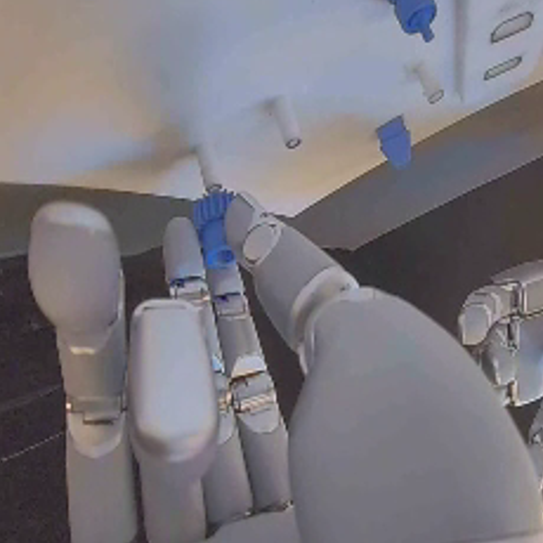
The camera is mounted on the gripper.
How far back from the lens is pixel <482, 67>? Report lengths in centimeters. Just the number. 14.0
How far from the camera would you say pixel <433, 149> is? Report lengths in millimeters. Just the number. 275
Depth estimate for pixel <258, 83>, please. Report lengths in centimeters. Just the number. 12.4
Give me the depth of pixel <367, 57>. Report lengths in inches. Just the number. 5.1
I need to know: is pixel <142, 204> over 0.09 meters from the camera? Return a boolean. True
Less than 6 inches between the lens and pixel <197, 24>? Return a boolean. True
